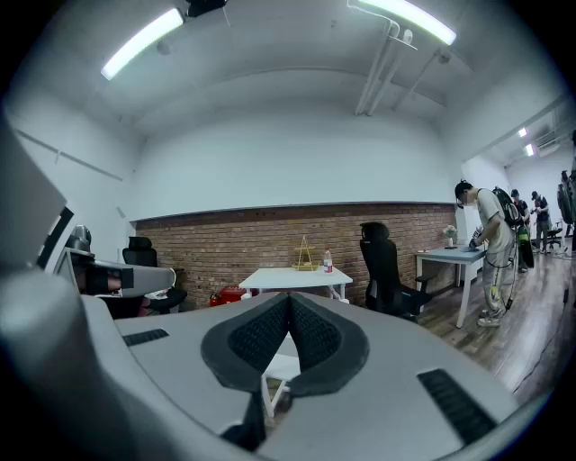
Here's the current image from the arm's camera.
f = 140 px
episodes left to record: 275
which of pixel (x=364, y=182) and pixel (x=407, y=295) does the camera see from farther away
Answer:
pixel (x=364, y=182)
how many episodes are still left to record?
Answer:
275 episodes
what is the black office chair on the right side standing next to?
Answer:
a desk and a brick wall
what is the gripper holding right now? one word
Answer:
nothing
How far away from the viewer does pixel (x=276, y=233) sit in meters? Just the number.
Answer:
1.53
I want to know how far pixel (x=387, y=167) is from the camera. (Unit: meters) Just the number.
Answer:
1.43
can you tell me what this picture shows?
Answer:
a wide fisheye view past a gripper into a white room with a brick lower wall, some tables and black office chairs, and a few people standing off to the right.
Which of the two, pixel (x=362, y=277) or the desk at (x=293, y=277), is further from the camera?
Answer:
pixel (x=362, y=277)
